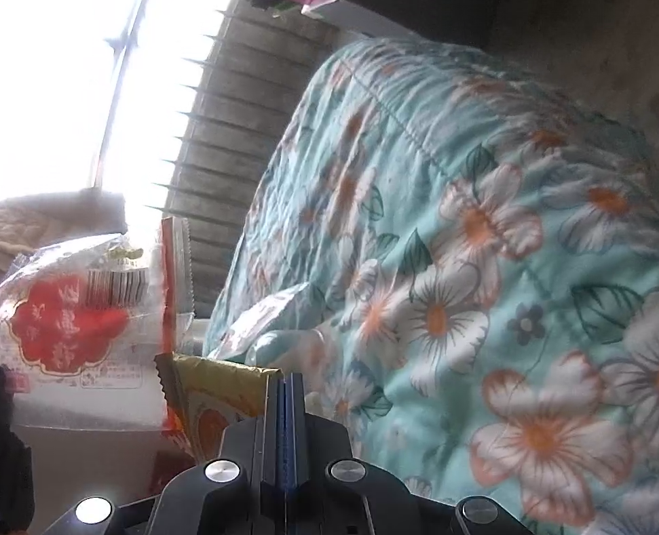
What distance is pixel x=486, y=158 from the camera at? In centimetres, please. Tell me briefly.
20.9 cm.
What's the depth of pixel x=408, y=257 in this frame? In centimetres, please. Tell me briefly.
Pixel x=408, y=257 sits about 24.7 cm away.
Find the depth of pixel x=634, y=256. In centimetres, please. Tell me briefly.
Maybe 13.5 cm.
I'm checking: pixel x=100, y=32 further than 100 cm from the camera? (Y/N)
Y
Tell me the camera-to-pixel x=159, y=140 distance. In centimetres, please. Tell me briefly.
It's roughly 226.0 cm from the lens.
